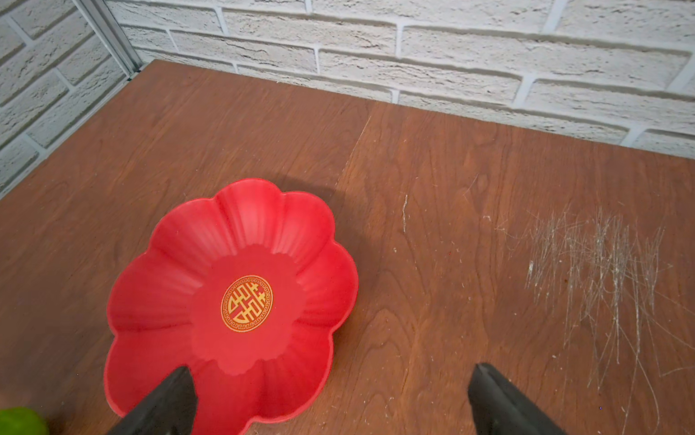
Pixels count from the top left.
The point at (646, 134) lies at a distance from the red flower-shaped fruit bowl at (178, 281) of about 60 cm.
The point at (368, 227) and the point at (575, 148) are 29 cm apart.
From the lens, the red flower-shaped fruit bowl at (178, 281) is about 35 cm away.
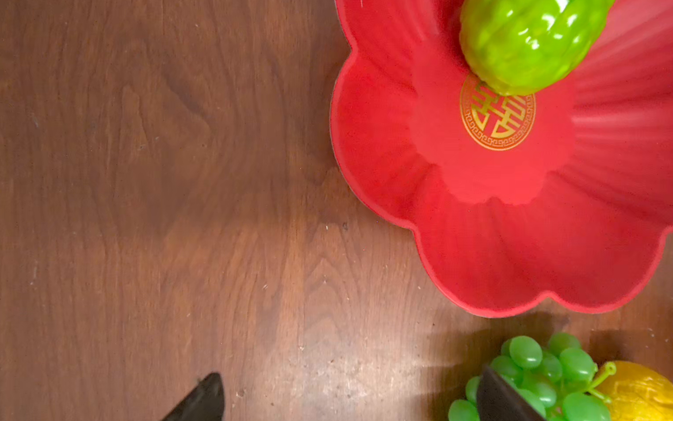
The gold emblem at (498, 116) lies at a distance from the point at (305, 395) of about 22 cm.
The point at (598, 44) and the point at (277, 301) are 28 cm apart.
From the lens, the point at (277, 301) is about 19 cm away.
